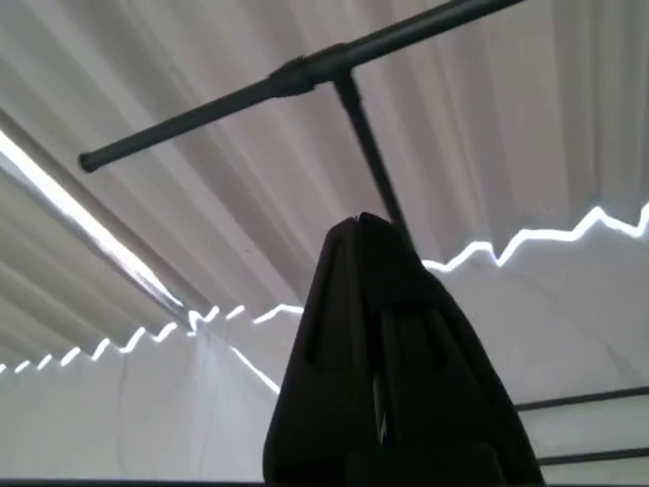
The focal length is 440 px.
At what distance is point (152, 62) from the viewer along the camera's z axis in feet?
3.362

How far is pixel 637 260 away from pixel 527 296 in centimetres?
32.9

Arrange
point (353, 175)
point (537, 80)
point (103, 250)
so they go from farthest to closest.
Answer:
1. point (103, 250)
2. point (353, 175)
3. point (537, 80)

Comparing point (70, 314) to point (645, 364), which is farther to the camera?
point (70, 314)

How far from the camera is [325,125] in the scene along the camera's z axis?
3.774 feet

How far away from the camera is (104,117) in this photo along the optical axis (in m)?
1.122

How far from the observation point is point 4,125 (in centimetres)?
116.2

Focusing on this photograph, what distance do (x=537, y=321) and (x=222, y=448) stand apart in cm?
108.5

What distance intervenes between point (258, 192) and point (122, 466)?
1.101 meters

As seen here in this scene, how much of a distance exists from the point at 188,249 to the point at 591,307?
4.173 ft

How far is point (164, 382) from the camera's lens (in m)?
1.715

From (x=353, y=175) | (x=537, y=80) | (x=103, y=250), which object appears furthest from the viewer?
(x=103, y=250)

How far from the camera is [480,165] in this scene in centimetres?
123.7

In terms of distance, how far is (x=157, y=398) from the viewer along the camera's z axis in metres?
1.679

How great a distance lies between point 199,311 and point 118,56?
3.491 ft

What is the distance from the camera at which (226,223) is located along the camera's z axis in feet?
4.595

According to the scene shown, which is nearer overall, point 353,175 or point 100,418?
point 353,175

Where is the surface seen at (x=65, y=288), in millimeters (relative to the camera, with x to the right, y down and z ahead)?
(-986, 172, 1657)

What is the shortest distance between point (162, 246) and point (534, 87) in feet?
3.950

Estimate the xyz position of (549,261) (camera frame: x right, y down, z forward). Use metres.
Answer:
(0.725, 0.059, 1.422)

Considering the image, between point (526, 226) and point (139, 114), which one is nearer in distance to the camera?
point (139, 114)

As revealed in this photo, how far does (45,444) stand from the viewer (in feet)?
5.673

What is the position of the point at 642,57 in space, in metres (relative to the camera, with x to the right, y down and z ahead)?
(0.729, -0.426, 1.007)
